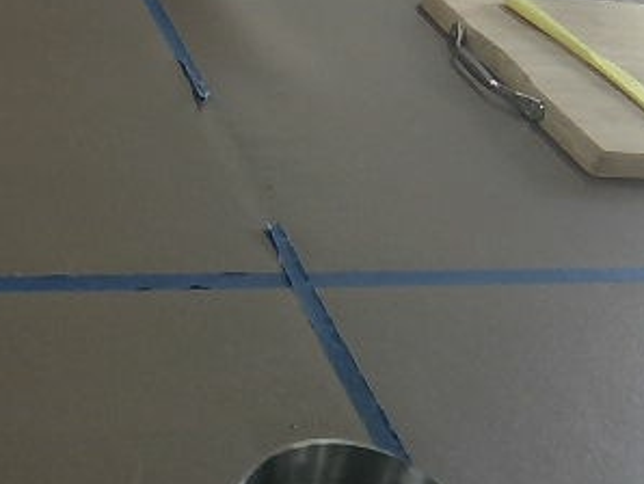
the surface at (189, 279) depth estimate (inches) = 16.3
the surface at (141, 301) / the surface at (435, 297) distance (inches) = 5.3
front-most of the surface at (636, 87), the surface at (141, 301) = surface at (141, 301)
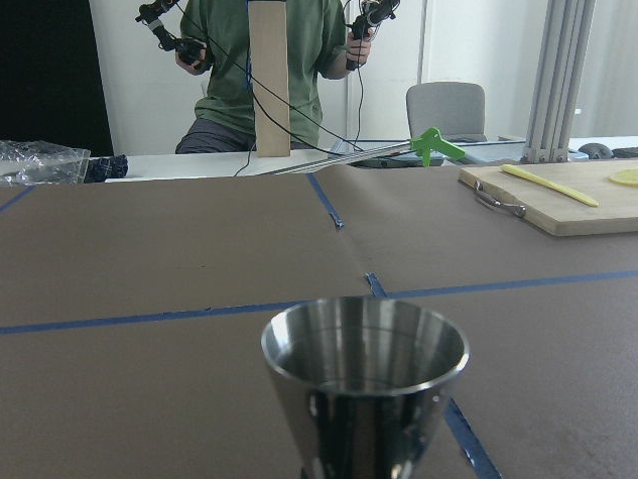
the surface at (586, 198) depth estimate (inches) = 21.2
the surface at (483, 239) / the surface at (586, 198) distance (inches) = 6.3
front-most of the surface at (326, 186), the surface at (277, 313) = surface at (277, 313)
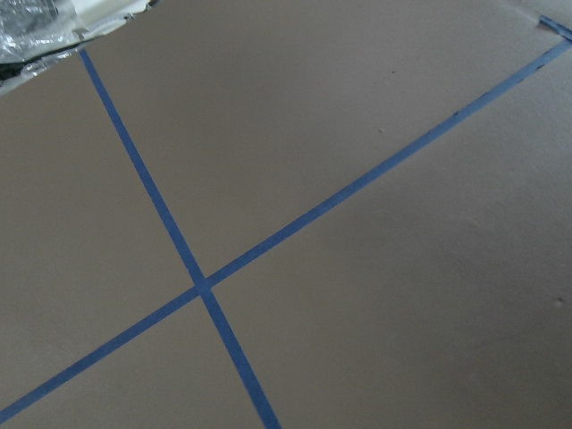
the surface at (79, 155) depth estimate (inches) = 17.9
the surface at (88, 164) / the surface at (504, 307) distance (inches) = 16.3
front-most of the surface at (504, 307), the surface at (97, 69) = surface at (504, 307)
